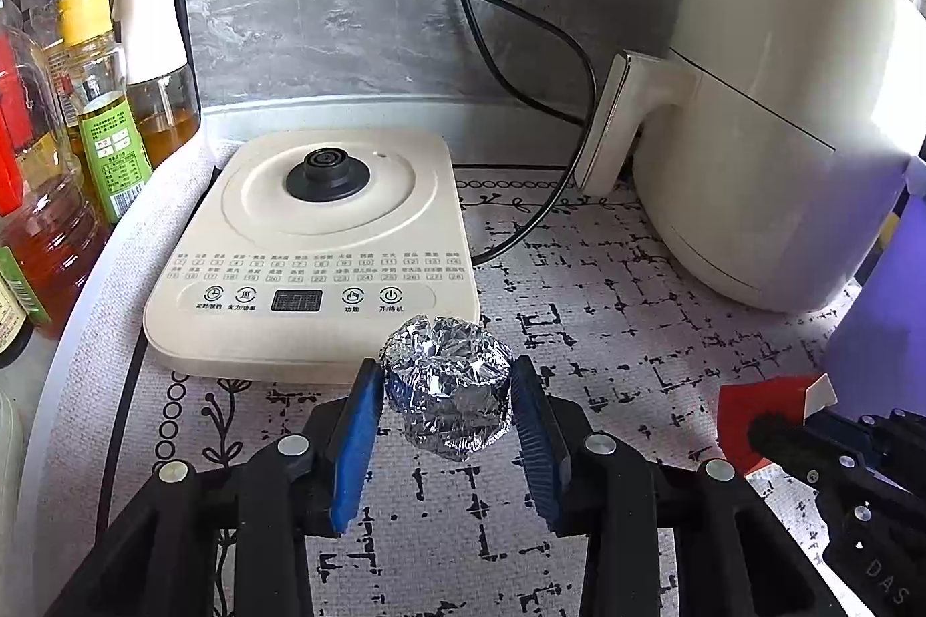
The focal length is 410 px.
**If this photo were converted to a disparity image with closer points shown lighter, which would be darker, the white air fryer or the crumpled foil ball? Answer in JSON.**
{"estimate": "the white air fryer"}

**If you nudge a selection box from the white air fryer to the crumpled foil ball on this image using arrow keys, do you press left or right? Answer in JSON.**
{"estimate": "left"}

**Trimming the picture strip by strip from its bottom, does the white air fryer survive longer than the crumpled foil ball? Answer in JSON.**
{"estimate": "yes"}

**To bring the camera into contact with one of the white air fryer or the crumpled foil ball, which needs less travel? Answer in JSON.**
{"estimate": "the crumpled foil ball"}

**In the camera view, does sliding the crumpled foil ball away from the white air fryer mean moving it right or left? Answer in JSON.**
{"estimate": "left"}

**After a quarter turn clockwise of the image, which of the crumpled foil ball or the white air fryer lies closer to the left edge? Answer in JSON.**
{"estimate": "the crumpled foil ball"}

